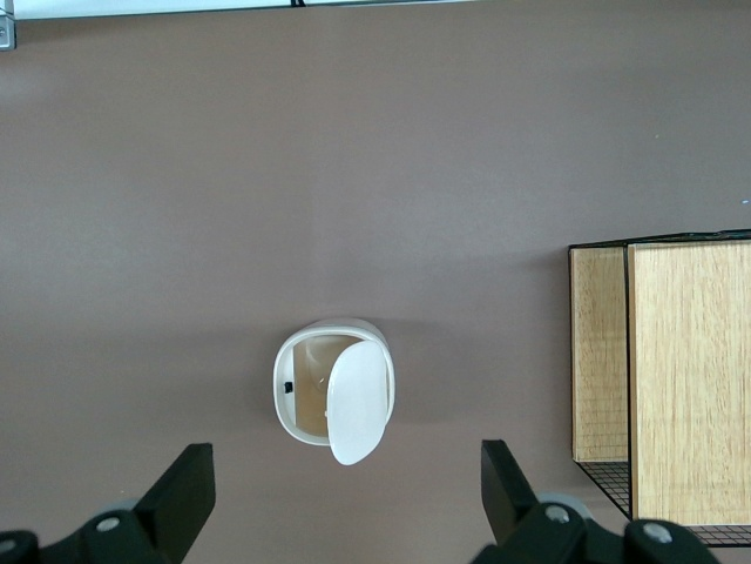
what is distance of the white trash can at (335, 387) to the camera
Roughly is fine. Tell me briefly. About 0.49 m from the camera.
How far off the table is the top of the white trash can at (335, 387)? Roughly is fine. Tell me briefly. It reaches 0.15 m.
